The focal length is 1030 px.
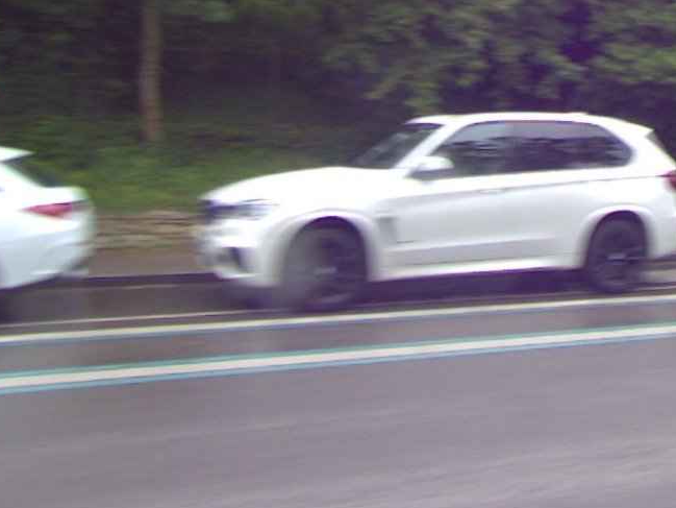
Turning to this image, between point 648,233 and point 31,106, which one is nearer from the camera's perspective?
point 648,233

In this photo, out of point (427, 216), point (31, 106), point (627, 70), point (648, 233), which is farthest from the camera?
point (31, 106)

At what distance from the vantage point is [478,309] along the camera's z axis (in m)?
9.57

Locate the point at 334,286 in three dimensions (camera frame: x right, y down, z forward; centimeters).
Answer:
(1, 27, 936)

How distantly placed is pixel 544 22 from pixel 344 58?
3.04m

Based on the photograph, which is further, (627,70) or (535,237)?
(627,70)

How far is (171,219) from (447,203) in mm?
4987

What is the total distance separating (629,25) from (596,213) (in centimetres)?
607

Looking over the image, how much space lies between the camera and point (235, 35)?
17.4m

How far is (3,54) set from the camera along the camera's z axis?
1715 cm

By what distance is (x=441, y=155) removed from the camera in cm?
1108

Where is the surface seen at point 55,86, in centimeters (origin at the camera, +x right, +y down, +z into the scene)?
(-376, -225, 1517)

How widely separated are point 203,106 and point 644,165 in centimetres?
812

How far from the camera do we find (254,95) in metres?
16.9

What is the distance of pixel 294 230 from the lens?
9116mm

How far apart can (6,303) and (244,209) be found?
1948 millimetres

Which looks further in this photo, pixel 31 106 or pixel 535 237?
pixel 31 106

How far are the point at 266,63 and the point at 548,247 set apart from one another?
953 centimetres

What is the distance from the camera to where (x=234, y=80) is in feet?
56.5

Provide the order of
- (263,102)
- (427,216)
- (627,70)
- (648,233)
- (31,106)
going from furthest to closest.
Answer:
(263,102)
(31,106)
(627,70)
(648,233)
(427,216)

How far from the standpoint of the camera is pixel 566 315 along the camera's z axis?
982 cm

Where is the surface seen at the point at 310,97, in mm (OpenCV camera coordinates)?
(-408, -2432, 17110)

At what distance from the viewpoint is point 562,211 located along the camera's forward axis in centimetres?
977
